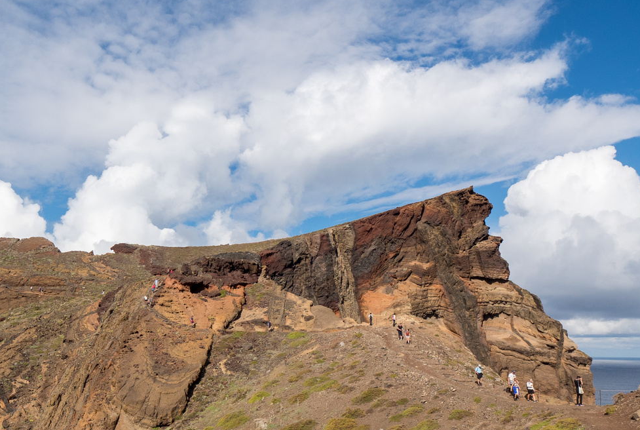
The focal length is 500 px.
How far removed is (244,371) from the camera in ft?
162

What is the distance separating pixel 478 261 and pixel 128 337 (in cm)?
4079

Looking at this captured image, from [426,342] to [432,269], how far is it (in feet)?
41.6

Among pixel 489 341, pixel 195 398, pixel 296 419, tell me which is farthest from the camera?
pixel 489 341

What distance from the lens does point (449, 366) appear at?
44.5 metres

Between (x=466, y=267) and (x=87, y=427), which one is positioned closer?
(x=87, y=427)

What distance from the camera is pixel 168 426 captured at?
42.7m

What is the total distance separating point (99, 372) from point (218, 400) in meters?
11.3

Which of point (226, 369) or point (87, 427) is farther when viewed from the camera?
point (226, 369)

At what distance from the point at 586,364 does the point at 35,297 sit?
239 ft

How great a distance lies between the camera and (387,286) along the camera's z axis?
6212 centimetres

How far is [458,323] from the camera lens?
59.1m

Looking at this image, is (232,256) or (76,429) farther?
(232,256)

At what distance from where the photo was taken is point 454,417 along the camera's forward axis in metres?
32.5

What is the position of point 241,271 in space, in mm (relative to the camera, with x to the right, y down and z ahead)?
(-9926, 7272, 62679)

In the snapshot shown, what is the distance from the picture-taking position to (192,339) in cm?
5048

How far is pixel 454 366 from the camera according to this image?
147 feet

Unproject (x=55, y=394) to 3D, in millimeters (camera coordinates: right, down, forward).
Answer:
(-25150, 17178, 47342)

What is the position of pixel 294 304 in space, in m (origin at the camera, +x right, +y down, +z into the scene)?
(-3.20, 11.15, 61.80)

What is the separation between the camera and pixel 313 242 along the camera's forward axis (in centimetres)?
6677

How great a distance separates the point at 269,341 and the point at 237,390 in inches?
356

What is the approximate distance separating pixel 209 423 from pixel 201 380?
21.3 ft

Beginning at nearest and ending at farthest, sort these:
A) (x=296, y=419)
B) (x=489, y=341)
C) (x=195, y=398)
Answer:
1. (x=296, y=419)
2. (x=195, y=398)
3. (x=489, y=341)
